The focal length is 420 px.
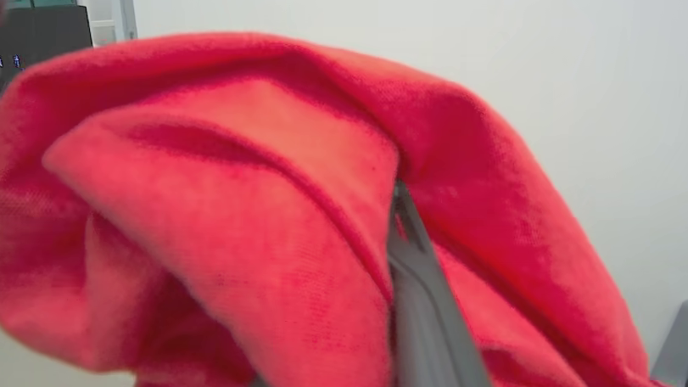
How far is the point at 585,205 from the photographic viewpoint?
552 millimetres

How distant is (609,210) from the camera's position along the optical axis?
1.782ft

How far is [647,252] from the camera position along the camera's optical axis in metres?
0.545

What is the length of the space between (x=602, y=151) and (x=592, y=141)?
19mm

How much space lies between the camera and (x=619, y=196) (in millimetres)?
530

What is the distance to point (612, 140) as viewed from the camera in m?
0.505

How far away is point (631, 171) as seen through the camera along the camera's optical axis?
51.1 cm

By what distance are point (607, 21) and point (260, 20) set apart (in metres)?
0.484

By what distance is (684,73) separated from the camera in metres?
0.442

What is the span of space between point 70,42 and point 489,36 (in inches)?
76.60

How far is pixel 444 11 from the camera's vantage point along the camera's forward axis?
0.524 metres

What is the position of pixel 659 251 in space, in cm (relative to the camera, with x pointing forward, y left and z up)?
(53.8, -43.3, -8.1)

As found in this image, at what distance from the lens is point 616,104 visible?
0.487m

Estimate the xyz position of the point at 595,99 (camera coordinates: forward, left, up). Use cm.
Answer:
(49.4, -31.6, 11.8)

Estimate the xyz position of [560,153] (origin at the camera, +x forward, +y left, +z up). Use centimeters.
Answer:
(53.8, -29.1, 5.4)
